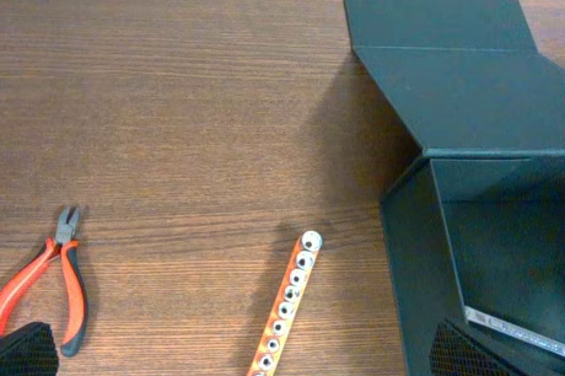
gap fingertips the red-handled pliers at (62,247) (meters) = 0.25
